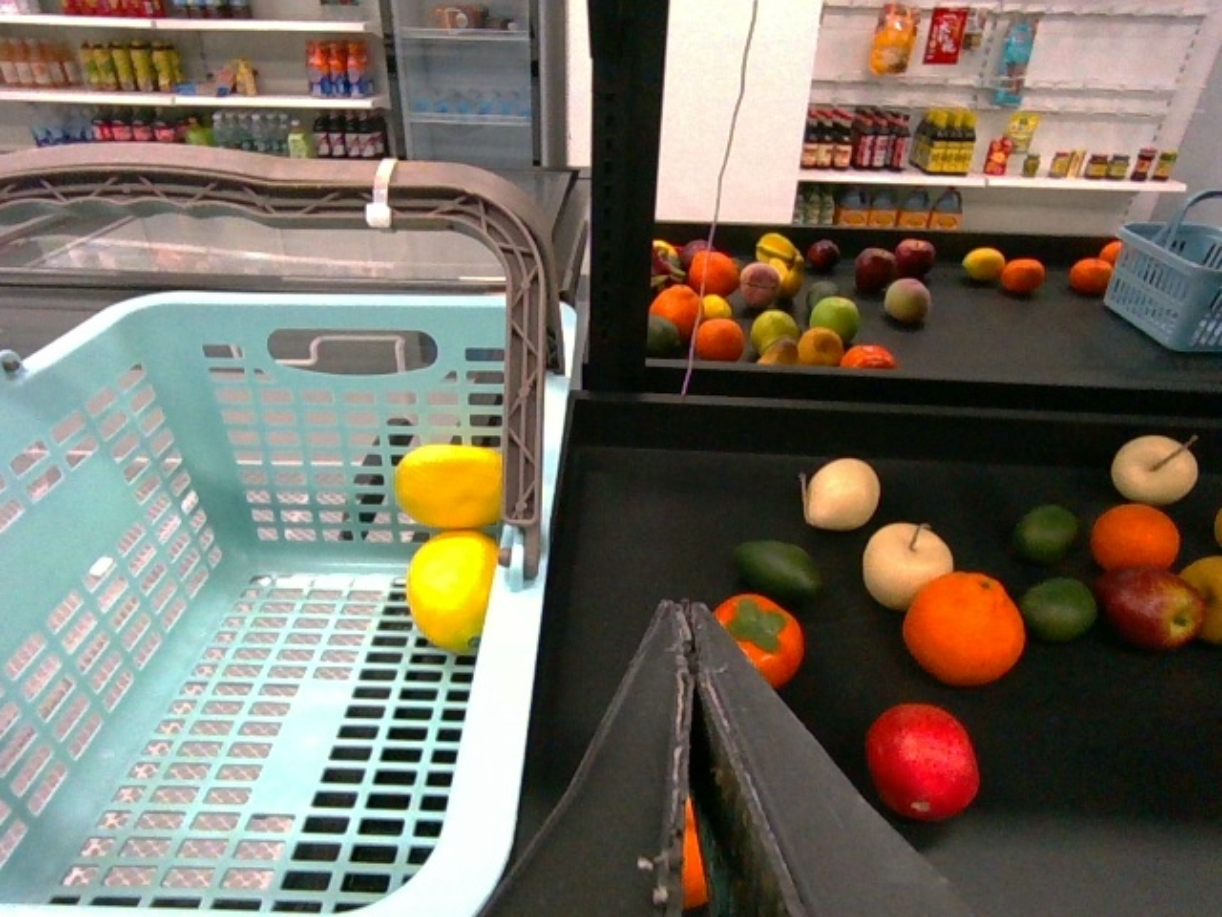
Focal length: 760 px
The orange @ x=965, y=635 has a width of 93 millimetres.
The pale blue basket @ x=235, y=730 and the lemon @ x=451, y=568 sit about 145 millimetres from each other.
